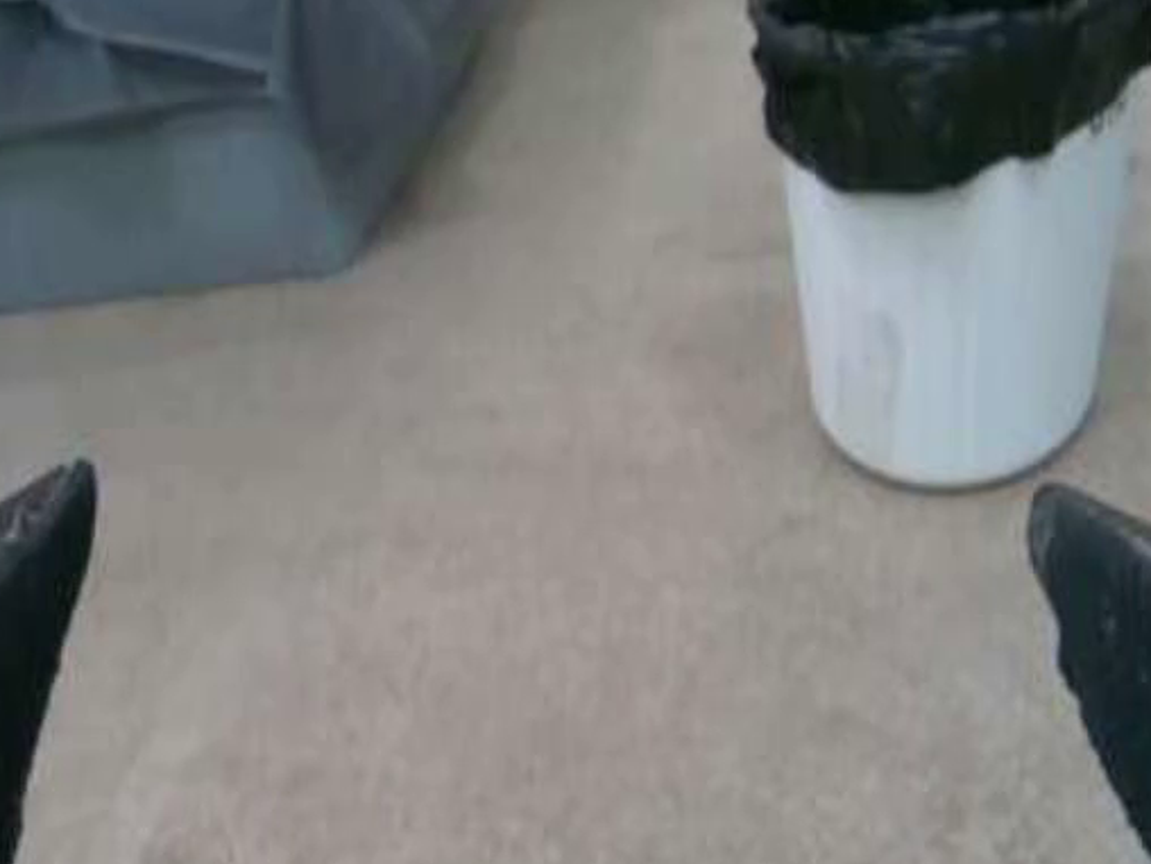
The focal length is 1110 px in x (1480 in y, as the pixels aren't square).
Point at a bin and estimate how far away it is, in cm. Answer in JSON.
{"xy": [907, 96], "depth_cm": 63.3}
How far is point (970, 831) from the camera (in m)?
0.605
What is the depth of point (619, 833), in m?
0.668
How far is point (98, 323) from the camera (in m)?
1.333
